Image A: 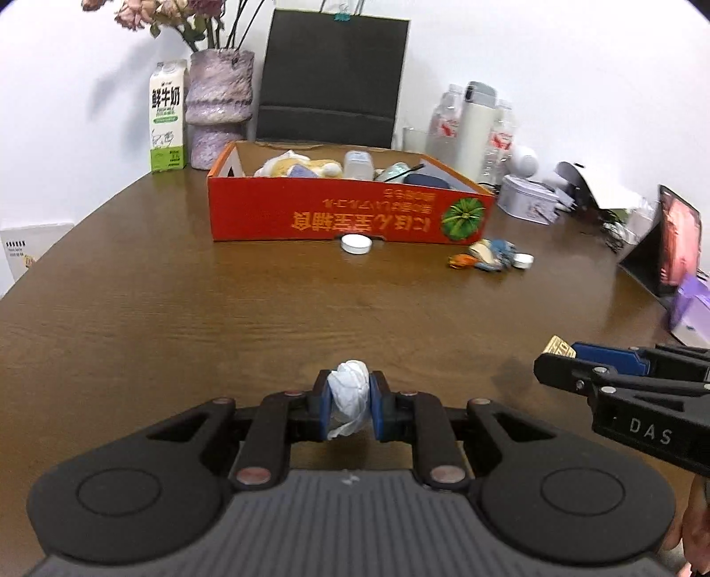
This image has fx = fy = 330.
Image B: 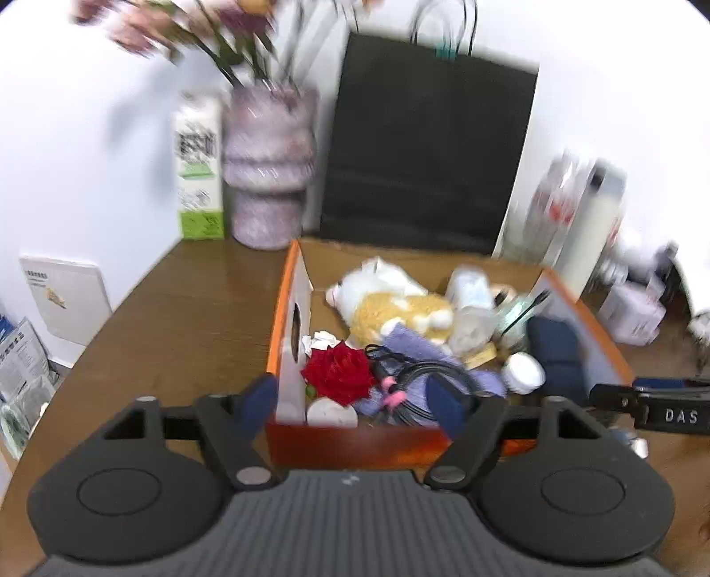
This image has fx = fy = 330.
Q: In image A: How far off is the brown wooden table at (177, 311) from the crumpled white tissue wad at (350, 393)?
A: about 6.5 inches
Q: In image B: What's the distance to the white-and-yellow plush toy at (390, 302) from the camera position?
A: about 12.0 inches
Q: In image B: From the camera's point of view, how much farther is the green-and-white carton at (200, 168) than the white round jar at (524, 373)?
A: about 5.4 inches
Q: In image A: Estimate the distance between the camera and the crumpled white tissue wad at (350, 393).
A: about 5.3 inches
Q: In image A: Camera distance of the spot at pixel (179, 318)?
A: about 8.8 inches
